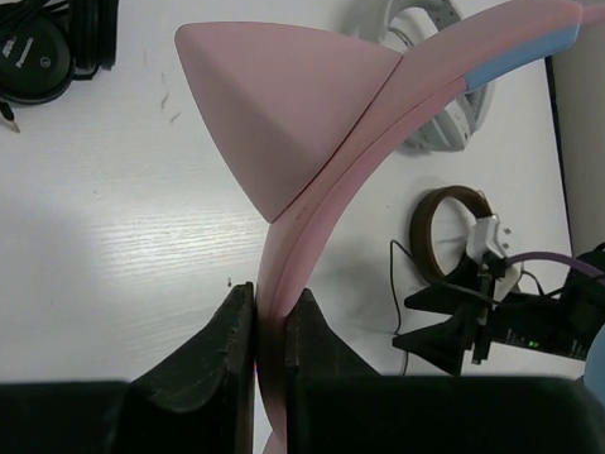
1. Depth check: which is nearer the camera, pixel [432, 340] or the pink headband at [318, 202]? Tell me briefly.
The pink headband at [318, 202] is the nearer one.
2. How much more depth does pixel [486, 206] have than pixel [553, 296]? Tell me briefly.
About 18.6 centimeters.
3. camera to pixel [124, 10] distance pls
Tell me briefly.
I'd say 43.3 centimeters.
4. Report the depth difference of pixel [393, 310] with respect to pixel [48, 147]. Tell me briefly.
My estimate is 22.0 centimeters.
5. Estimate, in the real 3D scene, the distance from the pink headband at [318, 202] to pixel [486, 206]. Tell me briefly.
Around 62.1 centimeters, point to point.
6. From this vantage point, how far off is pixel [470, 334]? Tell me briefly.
Somewhere near 48.4 centimeters.
